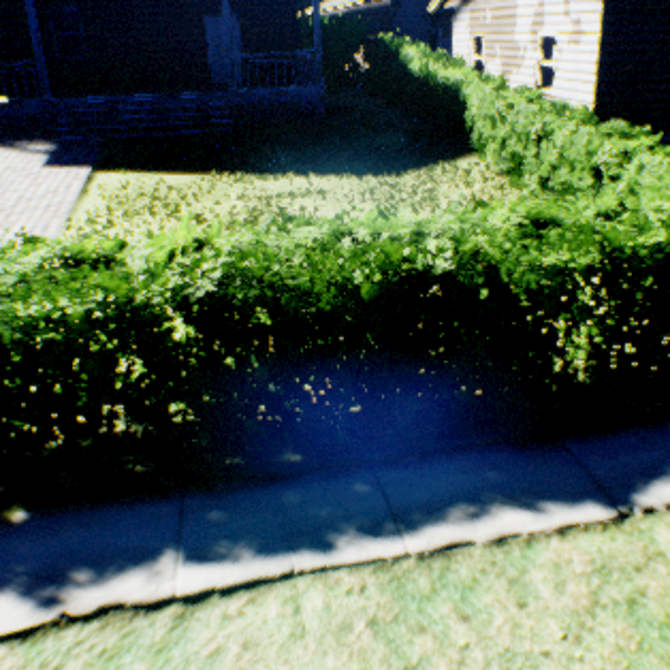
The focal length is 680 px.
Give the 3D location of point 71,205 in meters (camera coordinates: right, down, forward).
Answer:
(-5.05, -2.54, 13.17)

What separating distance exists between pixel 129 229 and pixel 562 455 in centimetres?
836

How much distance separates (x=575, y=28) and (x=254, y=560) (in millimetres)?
16133

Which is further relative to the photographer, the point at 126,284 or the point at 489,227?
the point at 489,227

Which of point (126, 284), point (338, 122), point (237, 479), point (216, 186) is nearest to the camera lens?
point (126, 284)

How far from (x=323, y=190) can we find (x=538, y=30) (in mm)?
9172

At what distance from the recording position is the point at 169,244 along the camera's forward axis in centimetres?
628

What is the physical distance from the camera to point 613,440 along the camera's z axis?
20.9 feet

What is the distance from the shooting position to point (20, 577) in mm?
5152

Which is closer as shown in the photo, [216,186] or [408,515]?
[408,515]

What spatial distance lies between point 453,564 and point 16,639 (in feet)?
9.72

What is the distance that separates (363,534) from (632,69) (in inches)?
594

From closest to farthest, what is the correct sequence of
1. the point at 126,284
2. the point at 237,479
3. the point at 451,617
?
1. the point at 451,617
2. the point at 126,284
3. the point at 237,479

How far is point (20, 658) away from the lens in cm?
450

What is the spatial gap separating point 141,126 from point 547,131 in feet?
34.3

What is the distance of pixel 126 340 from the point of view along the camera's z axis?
5624mm

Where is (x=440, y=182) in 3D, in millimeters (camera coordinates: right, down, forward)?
(2381, -3465, 14974)

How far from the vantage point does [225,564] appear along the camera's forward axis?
5.15 meters

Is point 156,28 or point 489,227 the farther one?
point 156,28

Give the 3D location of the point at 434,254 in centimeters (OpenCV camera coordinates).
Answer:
(96, -79, 646)

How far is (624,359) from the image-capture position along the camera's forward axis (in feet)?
21.3

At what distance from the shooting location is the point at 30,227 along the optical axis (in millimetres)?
12162

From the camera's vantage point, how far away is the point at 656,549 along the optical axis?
506cm
